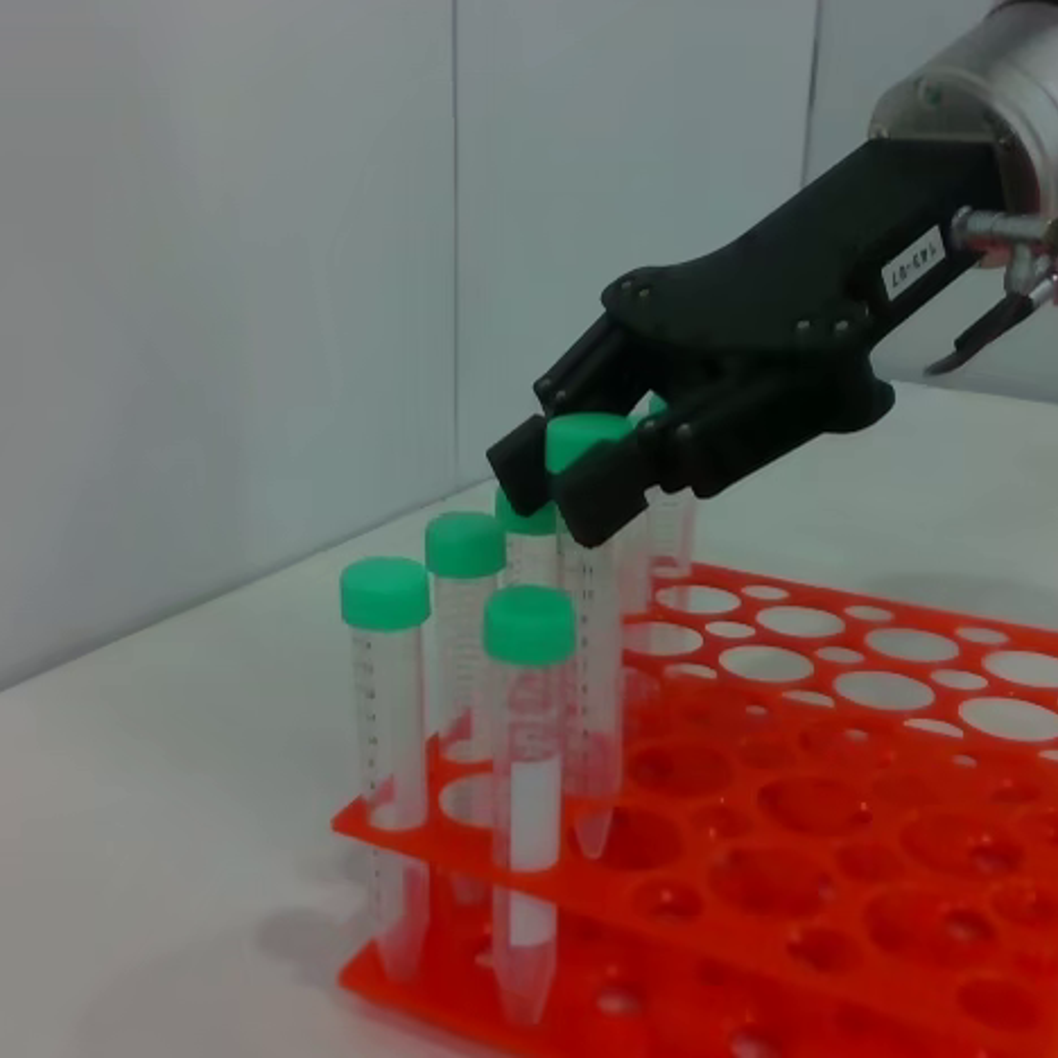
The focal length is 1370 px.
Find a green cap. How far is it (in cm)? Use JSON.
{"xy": [525, 618], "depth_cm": 31.1}
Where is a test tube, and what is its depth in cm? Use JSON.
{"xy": [380, 588], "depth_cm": 32.3}
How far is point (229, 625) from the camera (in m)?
0.577
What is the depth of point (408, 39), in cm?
61.6
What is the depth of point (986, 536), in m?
0.685
